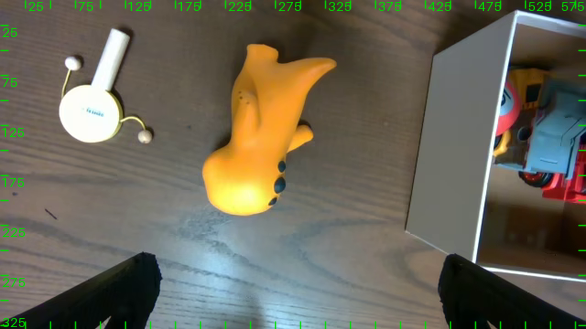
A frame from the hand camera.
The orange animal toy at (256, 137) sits 22.2 cm from the camera.
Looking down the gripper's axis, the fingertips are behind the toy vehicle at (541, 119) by 16.8 cm.
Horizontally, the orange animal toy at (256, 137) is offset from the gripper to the left.
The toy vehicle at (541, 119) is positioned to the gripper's right.
